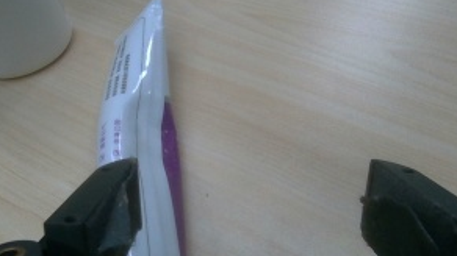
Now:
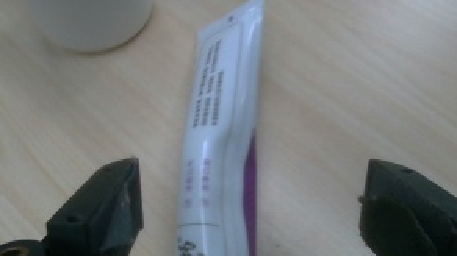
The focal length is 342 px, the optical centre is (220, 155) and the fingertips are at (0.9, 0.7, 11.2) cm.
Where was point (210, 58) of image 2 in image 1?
[119, 49]
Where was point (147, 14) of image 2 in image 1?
[68, 39]
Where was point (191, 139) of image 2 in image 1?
[104, 110]
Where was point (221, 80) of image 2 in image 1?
[128, 60]
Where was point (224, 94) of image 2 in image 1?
[131, 69]
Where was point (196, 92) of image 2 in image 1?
[109, 76]
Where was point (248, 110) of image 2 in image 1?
[156, 77]
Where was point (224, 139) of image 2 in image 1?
[134, 104]
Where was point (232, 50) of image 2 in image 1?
[137, 38]
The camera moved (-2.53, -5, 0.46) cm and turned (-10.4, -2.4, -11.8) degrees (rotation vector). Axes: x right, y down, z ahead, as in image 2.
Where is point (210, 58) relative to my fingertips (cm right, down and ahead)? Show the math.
Match in image 1: (119, 49)
Lens distortion: small
With the camera's turn undone = (119, 49) rotated by (10.4, 2.4, 11.8) degrees = (159, -41)
Parallax in y = -41 − 58 = -99 px
Pixels from centre = -41 − 155 = -196 px
Depth = (focal length × move down − pixels from centre × move ahead) / parallax = (342 × (-5) − (-196) × 0.46) / (-99) = (-1710 − (-90.16)) / (-99) = -1619.84 / (-99) = 16.4 cm
Right of the camera = (x − centre x) × depth / focal length = (210 − 220) × 16.4 / 342 = -0.5 cm
Down from the camera = (y − centre y) × depth / focal length = (58 − 155) × 16.4 / 342 = -4.7 cm
Offset = (right, down, depth) − fingertips = (-0.5, -4.7, 16.4) − (0.9, 0.7, 11.2) = (-1.4, -5.4, 5.2) cm
Between the fingers? no
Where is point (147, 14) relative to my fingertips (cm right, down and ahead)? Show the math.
Match in image 1: (68, 39)
Lens distortion: small
With the camera's turn undone = (68, 39) rotated by (10.4, 2.4, 11.8) degrees = (107, -63)
Parallax in y = -63 − 14 = -77 px
Pixels from centre = -63 − 155 = -218 px
Depth = (focal length × move down − pixels from centre × move ahead) / parallax = (342 × (-5) − (-218) × 0.46) / (-77) = (-1710 − (-100.28)) / (-77) = -1609.72 / (-77) = 20.9 cm
Right of the camera = (x − centre x) × depth / focal length = (147 − 220) × 20.9 / 342 = -4.5 cm
Down from the camera = (y − centre y) × depth / focal length = (14 − 155) × 20.9 / 342 = -8.6 cm
Offset = (right, down, depth) − fingertips = (-4.5, -8.6, 20.9) − (0.9, 0.7, 11.2) = (-5.4, -9.3, 9.7) cm
Between the fingers? no
